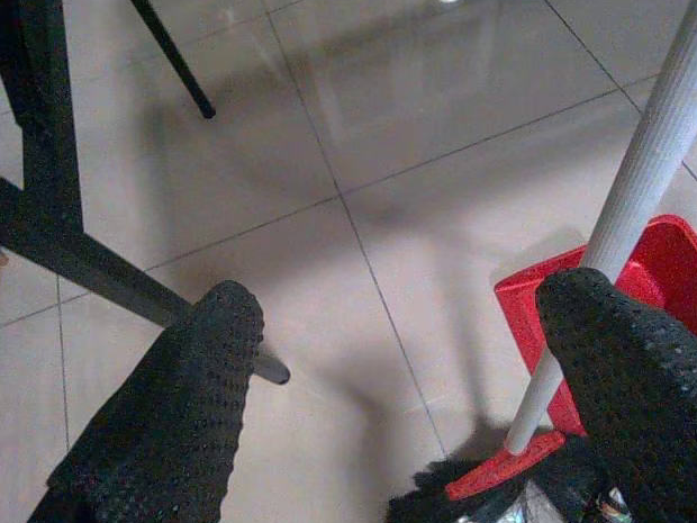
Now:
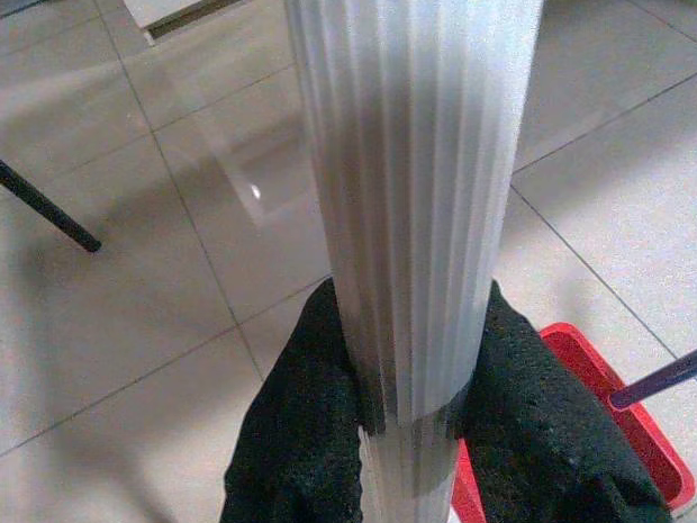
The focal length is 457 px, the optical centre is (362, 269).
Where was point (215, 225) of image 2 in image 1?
[325, 105]
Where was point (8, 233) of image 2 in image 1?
[133, 94]
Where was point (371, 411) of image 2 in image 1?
on the gripper
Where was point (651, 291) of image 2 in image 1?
out of view
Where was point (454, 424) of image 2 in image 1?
on the gripper
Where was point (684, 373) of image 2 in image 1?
out of view
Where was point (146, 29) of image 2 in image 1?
out of view
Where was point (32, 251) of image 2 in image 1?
[153, 111]
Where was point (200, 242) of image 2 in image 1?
[310, 118]
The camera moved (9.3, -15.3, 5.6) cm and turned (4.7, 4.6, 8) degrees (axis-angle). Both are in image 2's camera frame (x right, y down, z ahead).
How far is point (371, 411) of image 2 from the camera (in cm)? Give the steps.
Match in image 1: it moves with the camera, so can't triangulate
Depth: about 7.4 cm
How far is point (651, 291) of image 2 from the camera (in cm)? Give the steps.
Match in image 1: out of view, so can't triangulate
Depth: about 73.0 cm
